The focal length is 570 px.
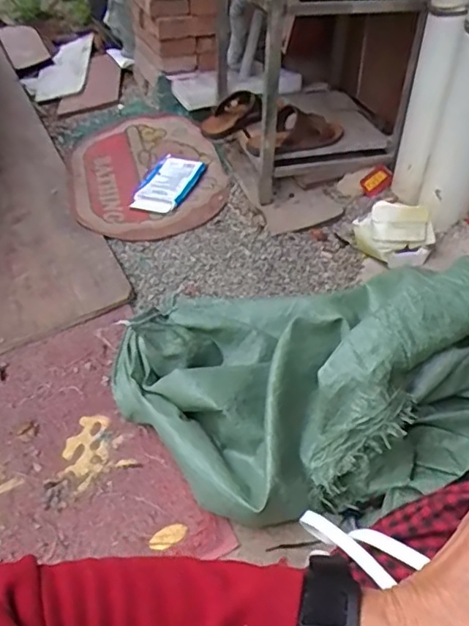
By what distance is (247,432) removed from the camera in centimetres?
83.6

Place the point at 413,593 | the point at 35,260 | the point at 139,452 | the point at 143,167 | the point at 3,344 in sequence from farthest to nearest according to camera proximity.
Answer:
the point at 143,167, the point at 35,260, the point at 3,344, the point at 139,452, the point at 413,593

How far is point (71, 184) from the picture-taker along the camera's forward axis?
56.18 inches

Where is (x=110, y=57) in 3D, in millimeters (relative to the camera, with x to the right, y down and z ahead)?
(-402, -832, 1886)

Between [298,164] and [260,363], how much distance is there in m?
0.629

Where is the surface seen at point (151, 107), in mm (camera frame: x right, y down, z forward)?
(-240, -595, 1675)

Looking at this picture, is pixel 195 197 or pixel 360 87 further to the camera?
pixel 360 87

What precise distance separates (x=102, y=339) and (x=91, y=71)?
4.024 feet

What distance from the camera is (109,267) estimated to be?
1200 millimetres

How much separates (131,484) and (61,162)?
3.243 feet

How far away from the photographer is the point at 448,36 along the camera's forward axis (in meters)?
1.017

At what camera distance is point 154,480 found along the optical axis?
34.50 inches

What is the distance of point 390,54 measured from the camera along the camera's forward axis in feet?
5.014

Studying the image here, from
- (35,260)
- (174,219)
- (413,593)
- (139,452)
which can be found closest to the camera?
(413,593)

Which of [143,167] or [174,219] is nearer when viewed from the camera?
[174,219]

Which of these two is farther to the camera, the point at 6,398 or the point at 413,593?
the point at 6,398

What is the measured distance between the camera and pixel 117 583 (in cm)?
31.3

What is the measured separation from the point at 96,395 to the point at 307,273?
484mm

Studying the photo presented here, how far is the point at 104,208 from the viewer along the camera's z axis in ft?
4.420

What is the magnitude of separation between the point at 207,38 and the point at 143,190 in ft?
1.770

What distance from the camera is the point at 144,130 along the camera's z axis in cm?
159.2

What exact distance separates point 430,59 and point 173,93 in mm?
774

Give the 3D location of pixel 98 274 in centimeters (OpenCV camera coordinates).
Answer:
(-28.0, -8.0, 118.3)
